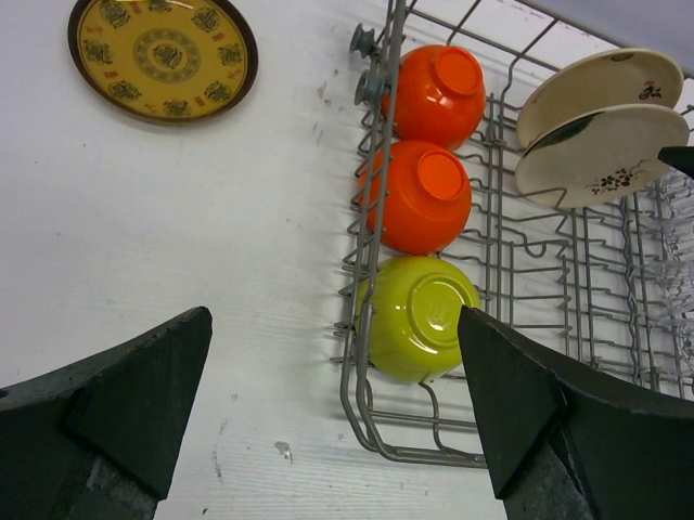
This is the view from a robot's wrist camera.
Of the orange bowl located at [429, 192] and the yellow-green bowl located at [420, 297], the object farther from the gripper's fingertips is the orange bowl.
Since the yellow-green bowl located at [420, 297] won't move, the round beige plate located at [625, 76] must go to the left in the image to meet it.
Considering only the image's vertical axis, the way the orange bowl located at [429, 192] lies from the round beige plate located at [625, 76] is down.
